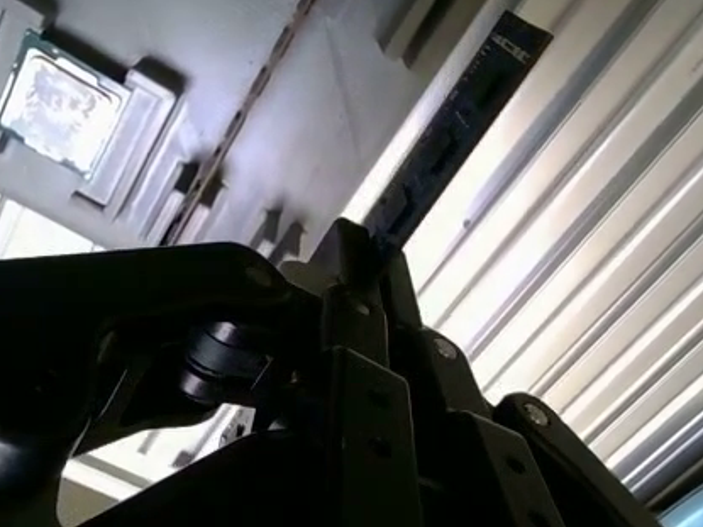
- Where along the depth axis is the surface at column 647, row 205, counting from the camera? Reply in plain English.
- I'd say 26.8 cm.
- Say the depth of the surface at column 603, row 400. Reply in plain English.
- Estimated at 31.3 cm.
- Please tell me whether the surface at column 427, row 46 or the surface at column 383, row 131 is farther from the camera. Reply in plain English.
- the surface at column 383, row 131
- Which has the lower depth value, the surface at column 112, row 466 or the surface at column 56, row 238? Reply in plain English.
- The surface at column 56, row 238 is closer.
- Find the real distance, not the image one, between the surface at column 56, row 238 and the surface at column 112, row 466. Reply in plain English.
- About 12.7 cm, straight-line.
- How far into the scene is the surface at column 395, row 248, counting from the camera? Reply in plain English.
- The camera is 14.4 cm from the surface at column 395, row 248.
